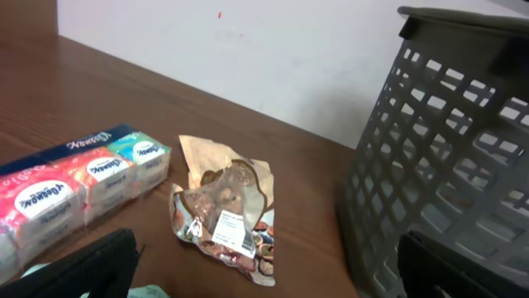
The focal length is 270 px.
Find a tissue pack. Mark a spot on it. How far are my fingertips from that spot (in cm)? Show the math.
Where the fingertips would meet: at (263, 244), depth ≈ 9.5 cm
Tissue pack: at (75, 177), depth ≈ 23.1 cm
Ahead = object depth - fingertip depth = 23.1 - 9.5 = 13.6 cm
Right of the fingertips ≈ -16.5 cm
Down from the fingertips ≈ -0.9 cm
Total distance = √(ahead² + right² + down²) = √(13.6² + (-16.5)² + (-0.9)²) = 21.4 cm
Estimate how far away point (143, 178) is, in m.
0.296
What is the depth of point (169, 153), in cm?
32.3
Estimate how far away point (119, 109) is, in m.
0.447
